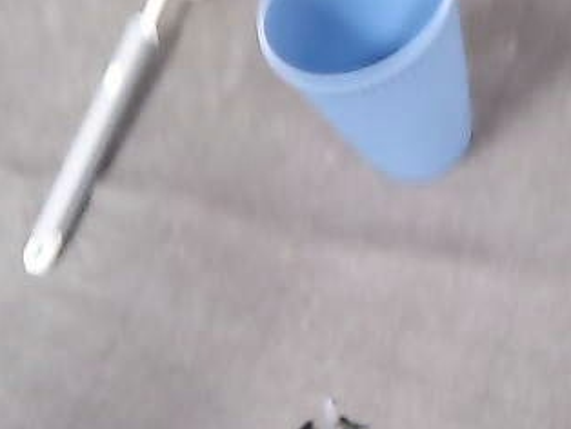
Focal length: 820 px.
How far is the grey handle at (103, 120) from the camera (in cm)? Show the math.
Actual size ≈ 16.6 cm
Opposite edges: (32, 273), (148, 25)
Size in the image = √((148 − 32)² + (273 − 25)²) = 274 px
Depth = focal length × actual size ÷ size in the image = 820 × 16.6 ÷ 274 = 49.7 cm
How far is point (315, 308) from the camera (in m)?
0.408
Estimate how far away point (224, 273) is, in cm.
43.5
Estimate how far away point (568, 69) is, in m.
0.406
